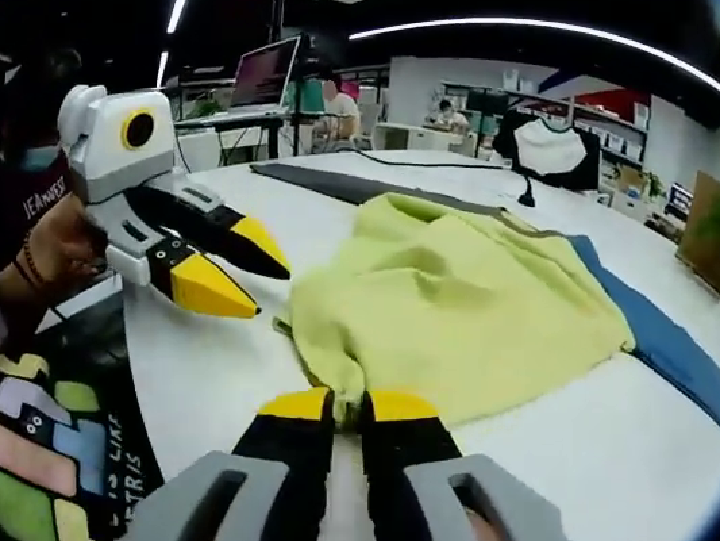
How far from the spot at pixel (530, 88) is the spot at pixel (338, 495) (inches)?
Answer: roughly 227.9 in
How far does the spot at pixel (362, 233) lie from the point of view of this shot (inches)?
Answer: Roughly 10.9 in from the viewpoint.
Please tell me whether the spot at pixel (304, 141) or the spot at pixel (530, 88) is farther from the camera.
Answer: the spot at pixel (530, 88)
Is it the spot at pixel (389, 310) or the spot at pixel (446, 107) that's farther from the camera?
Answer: I think the spot at pixel (446, 107).
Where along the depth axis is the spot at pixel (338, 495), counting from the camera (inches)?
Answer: It's 3.2 in away.
